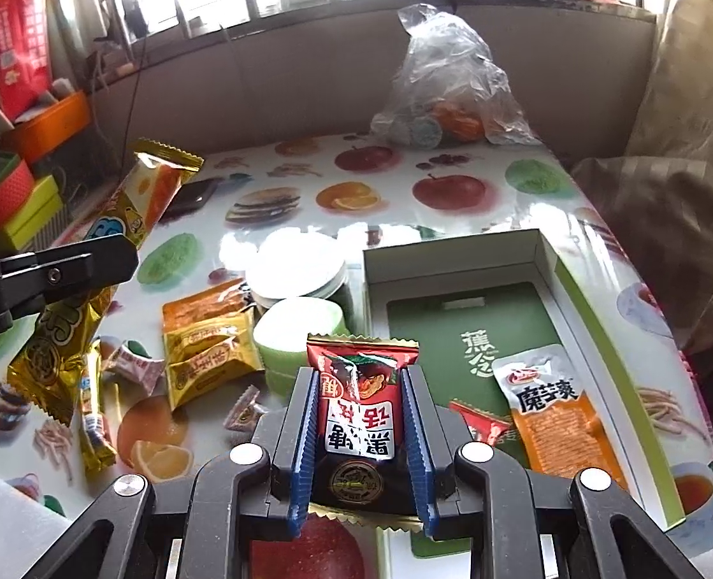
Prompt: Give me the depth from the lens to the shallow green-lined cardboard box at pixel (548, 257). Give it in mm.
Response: 278 mm

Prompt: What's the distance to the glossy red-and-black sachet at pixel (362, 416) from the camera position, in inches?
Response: 4 in

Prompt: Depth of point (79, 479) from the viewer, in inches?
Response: 8 in

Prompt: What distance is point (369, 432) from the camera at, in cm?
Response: 11 cm

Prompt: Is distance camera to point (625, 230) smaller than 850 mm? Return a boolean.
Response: true

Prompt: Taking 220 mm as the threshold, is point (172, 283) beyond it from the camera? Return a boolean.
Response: true

